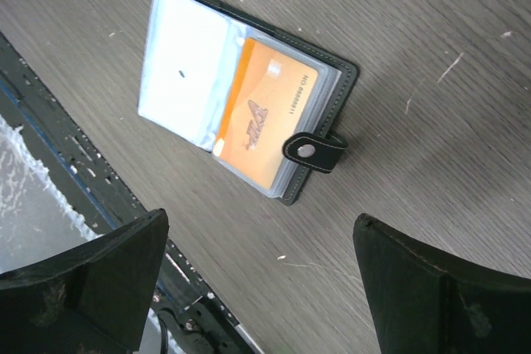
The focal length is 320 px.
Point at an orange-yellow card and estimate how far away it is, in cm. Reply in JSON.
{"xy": [274, 79], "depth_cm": 19.4}
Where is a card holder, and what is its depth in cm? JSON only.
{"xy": [296, 153], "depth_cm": 17.7}
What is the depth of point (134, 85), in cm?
27.4
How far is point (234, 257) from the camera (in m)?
0.280
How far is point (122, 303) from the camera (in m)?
0.104
